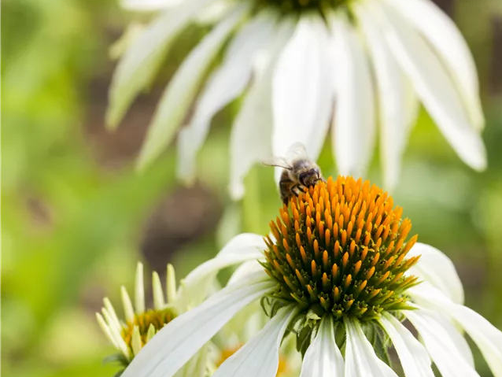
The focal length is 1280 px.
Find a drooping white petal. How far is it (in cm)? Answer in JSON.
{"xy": [388, 98], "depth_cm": 31.1}
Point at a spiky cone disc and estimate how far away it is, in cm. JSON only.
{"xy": [341, 251], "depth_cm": 24.4}
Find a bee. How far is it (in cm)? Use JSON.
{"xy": [296, 172], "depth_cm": 26.2}
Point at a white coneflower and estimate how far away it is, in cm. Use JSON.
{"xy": [141, 335], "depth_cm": 24.0}
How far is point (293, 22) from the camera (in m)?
0.32
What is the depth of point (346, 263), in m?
0.24
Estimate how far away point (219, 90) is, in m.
0.30
